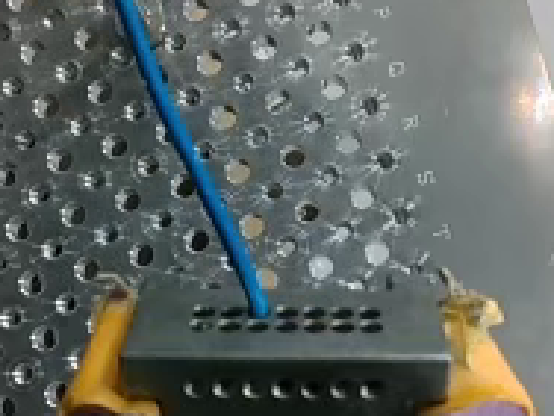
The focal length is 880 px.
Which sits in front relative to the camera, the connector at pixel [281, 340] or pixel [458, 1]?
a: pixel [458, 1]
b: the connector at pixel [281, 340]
b: the connector at pixel [281, 340]
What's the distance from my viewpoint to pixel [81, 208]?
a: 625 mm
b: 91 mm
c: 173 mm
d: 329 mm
d: 329 mm
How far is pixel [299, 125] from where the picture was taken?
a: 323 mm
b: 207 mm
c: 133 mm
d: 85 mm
a: 323 mm
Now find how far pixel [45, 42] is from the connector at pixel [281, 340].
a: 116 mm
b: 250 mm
b: 250 mm
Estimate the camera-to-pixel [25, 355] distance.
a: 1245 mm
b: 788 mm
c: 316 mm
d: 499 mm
c: 316 mm
